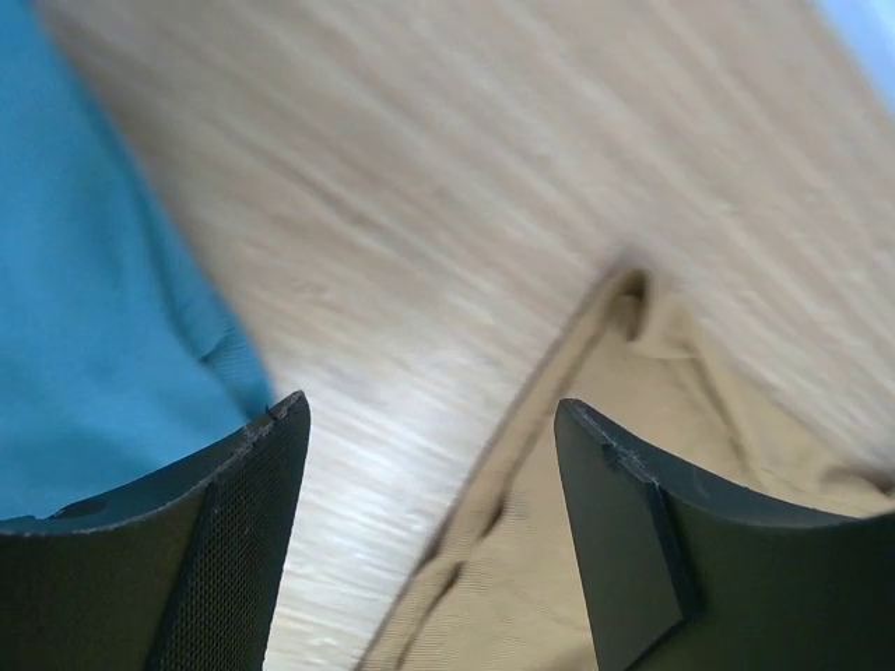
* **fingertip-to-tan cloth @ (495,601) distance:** 18.9 centimetres
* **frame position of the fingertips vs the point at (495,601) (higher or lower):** higher
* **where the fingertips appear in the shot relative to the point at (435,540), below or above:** above
